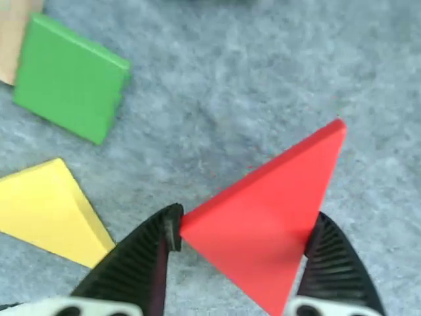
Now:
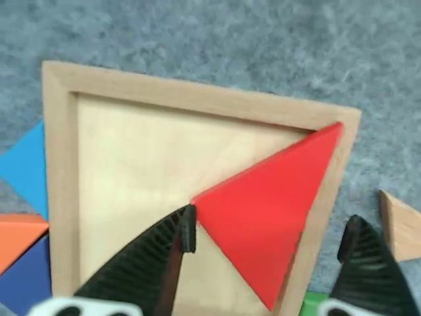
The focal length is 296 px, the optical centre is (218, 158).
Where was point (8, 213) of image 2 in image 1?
out of view
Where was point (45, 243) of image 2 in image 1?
out of view
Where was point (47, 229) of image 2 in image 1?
out of view
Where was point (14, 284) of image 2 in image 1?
out of view
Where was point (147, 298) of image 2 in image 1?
on the gripper
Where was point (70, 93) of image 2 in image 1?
out of view
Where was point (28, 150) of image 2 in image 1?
out of view
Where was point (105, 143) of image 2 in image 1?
out of view
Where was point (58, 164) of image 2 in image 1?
out of view
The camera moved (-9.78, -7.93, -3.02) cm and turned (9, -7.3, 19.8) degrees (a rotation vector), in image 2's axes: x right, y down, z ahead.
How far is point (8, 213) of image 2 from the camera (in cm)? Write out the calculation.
In image 1: out of view, so can't triangulate
Depth by eye ≈ 14.2 cm
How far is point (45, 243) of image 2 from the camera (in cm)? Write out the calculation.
In image 1: out of view, so can't triangulate
Depth by eye ≈ 13.9 cm
